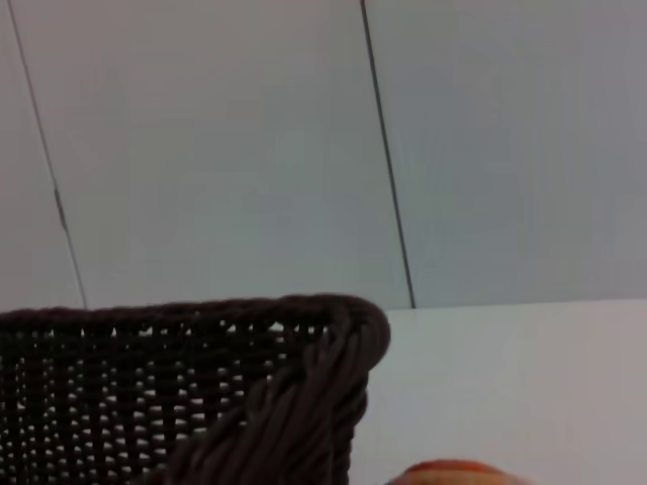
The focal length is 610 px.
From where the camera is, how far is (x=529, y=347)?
537 mm

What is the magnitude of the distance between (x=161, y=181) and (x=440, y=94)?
32.6cm

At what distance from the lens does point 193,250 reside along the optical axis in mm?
708

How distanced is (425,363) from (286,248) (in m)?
0.208

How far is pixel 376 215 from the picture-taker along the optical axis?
0.630 metres

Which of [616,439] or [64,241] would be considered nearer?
[616,439]

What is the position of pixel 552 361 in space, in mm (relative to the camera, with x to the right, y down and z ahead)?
(183, 97, 508)

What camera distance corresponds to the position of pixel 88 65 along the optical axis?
0.684m

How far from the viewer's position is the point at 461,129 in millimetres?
579

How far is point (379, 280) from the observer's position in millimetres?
650

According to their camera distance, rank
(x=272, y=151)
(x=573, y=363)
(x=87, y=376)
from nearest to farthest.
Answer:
(x=87, y=376) → (x=573, y=363) → (x=272, y=151)

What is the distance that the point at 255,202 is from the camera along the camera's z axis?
0.667 meters

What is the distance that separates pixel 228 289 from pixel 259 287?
0.039 m

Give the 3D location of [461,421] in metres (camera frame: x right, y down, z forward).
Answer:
(0.097, 0.131, 0.454)

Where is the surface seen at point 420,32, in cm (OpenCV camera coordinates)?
(8.2, -19.4, 56.5)

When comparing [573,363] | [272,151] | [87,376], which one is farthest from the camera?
[272,151]

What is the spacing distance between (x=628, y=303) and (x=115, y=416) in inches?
18.04

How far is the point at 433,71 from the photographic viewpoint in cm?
57.1

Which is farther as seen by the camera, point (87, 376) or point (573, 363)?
point (573, 363)

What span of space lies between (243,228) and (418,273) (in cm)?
19.9

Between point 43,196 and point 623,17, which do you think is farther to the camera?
point 43,196

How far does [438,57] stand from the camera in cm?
56.6

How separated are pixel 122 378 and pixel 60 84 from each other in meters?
0.465
